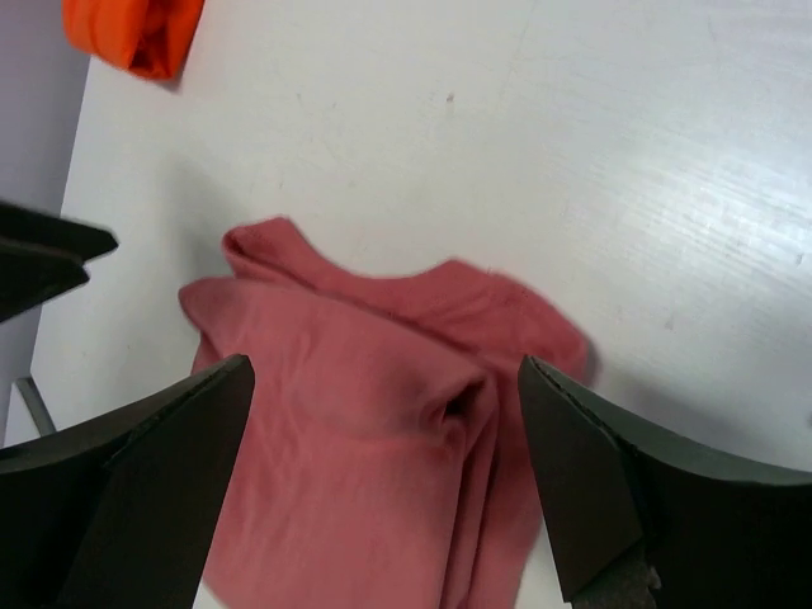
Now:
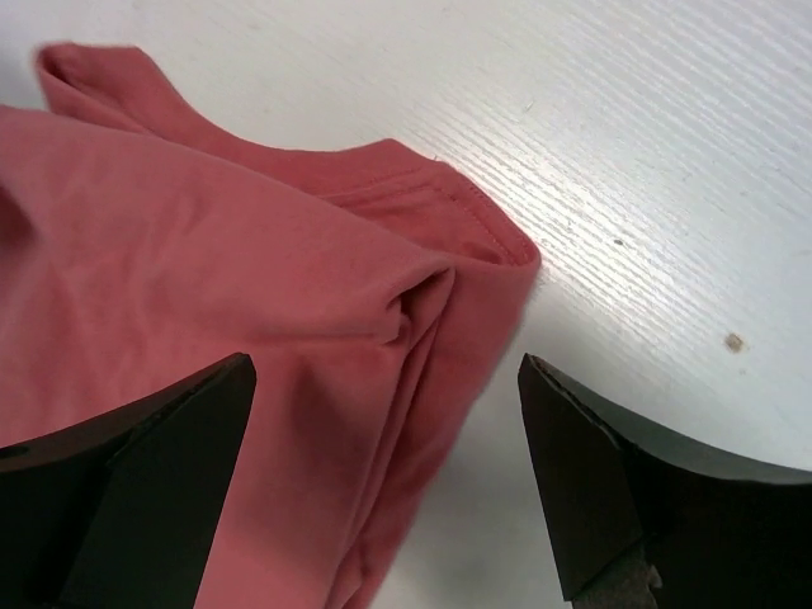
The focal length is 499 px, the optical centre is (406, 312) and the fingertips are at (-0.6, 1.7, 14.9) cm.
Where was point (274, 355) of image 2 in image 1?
[373, 451]
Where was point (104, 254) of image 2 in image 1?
[266, 377]
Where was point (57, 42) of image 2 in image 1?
[235, 226]
